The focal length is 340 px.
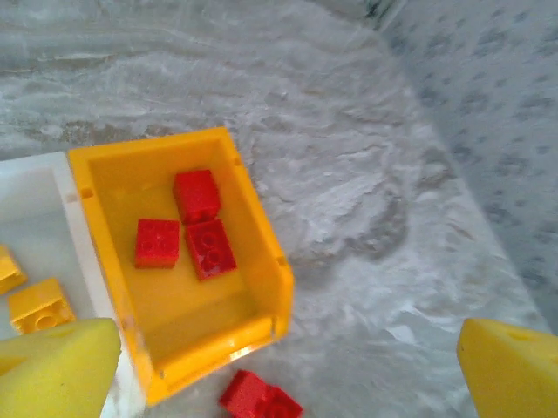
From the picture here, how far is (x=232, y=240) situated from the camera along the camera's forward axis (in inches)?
12.65

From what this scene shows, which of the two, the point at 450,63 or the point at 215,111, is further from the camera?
the point at 450,63

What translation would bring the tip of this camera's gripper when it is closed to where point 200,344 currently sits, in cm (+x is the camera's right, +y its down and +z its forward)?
(-6.2, 6.5, 16.0)

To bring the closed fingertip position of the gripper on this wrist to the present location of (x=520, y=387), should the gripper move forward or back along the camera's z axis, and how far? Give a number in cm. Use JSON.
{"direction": "back", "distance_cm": 2.3}

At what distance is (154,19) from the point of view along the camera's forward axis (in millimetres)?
399

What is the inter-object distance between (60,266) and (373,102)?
435mm

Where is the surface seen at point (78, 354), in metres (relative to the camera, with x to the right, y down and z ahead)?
(-0.047, 0.033, 0.077)

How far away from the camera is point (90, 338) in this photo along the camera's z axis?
0.267 ft

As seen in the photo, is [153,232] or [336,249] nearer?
[153,232]

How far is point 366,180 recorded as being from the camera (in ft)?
1.430

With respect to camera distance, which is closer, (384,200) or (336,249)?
(336,249)

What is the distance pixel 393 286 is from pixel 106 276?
0.988ft

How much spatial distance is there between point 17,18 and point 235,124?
0.765 ft

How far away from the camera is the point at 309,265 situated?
36.0 cm

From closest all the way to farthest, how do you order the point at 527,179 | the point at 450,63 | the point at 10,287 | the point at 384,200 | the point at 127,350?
the point at 127,350 < the point at 10,287 < the point at 384,200 < the point at 527,179 < the point at 450,63

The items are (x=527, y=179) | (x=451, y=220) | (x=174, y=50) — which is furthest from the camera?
(x=527, y=179)

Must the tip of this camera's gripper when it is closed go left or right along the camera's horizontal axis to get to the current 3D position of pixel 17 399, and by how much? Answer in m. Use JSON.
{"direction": "left", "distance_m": 0.049}

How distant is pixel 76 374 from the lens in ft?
0.251

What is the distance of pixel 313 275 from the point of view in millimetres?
357

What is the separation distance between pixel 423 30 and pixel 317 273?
0.484m

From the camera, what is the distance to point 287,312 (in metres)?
0.277

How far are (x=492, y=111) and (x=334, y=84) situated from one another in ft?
0.844

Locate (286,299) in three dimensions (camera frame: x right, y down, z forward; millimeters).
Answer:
(3, 70, 268)

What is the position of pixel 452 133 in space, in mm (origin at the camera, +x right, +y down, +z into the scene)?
(293, -132, 589)

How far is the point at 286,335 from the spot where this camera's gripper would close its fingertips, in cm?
24.5

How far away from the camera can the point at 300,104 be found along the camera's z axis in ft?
1.443

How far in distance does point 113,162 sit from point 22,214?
0.090m
